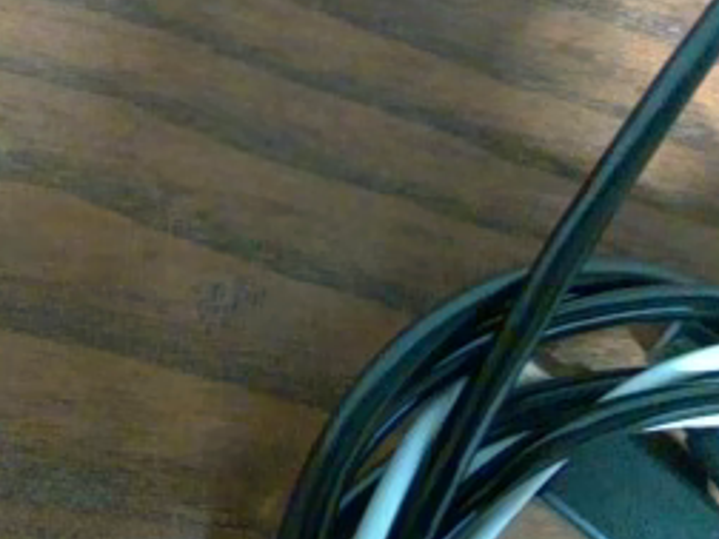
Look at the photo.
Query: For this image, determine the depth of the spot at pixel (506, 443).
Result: Roughly 0.112 m from the viewpoint.
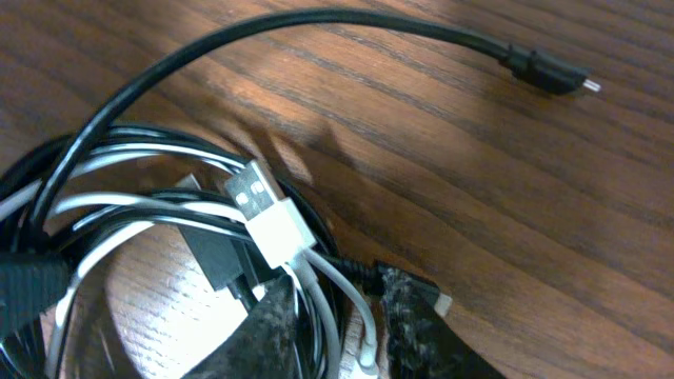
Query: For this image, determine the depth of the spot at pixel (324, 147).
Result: Roughly 0.120 m from the viewpoint.
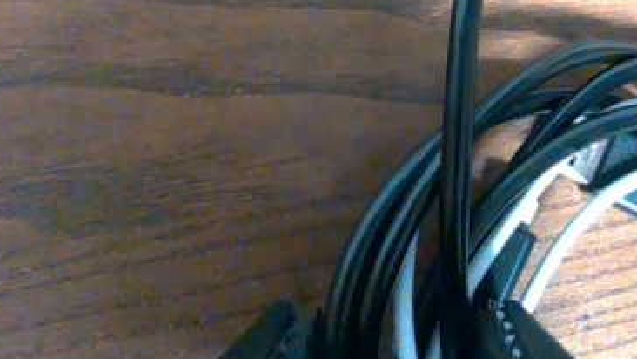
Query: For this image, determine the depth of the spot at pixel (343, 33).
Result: Roughly 0.099 m from the viewpoint.
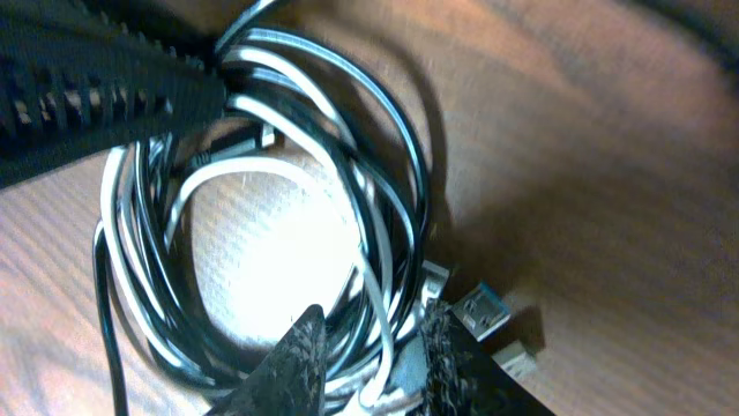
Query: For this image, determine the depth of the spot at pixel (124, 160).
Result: Roughly 0.140 m from the viewpoint.
